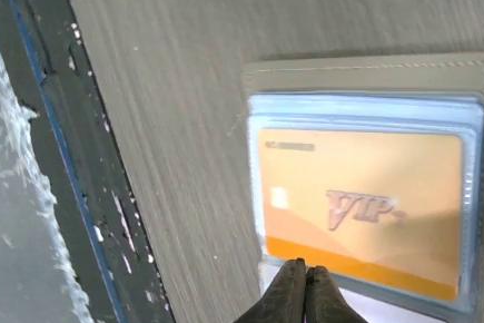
Prompt: A person stands in front of the camera, facing it. Which of their hands, left or right, is farther from the orange card at (362, 212)?
Response: Right

Prompt: To centre the orange card at (362, 212) in the frame, would a left or right pan of the camera help?
Response: Right

